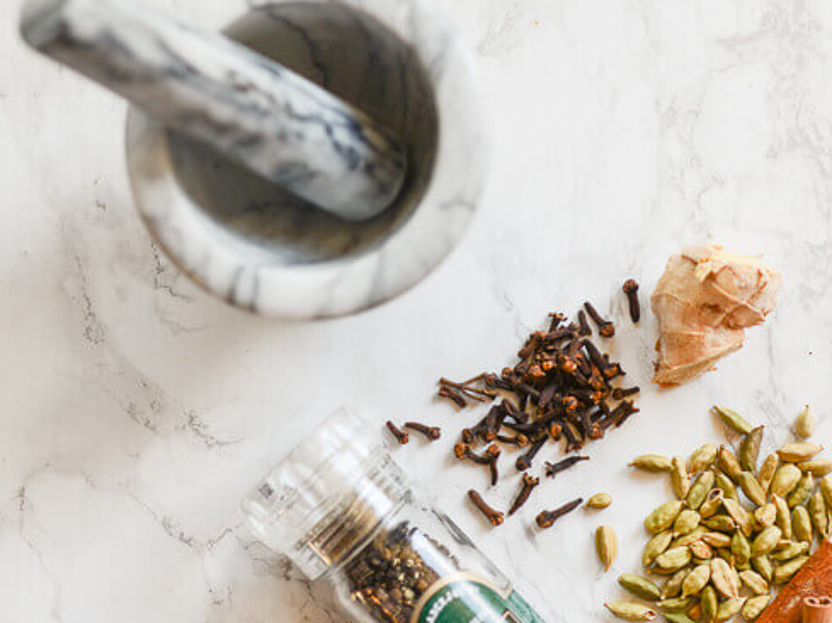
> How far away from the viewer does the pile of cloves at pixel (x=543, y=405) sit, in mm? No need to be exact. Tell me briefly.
Maybe 503 mm.
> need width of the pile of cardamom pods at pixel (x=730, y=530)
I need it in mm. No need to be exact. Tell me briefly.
59 mm
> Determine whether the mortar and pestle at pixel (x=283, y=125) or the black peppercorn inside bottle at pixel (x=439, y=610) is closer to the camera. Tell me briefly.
The mortar and pestle is nearer the lens.
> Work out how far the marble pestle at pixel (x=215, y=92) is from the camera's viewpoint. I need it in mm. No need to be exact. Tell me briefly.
Maybe 381 mm.
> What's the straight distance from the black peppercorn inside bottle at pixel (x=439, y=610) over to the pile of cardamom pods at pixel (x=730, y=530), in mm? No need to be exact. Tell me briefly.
Around 101 mm.
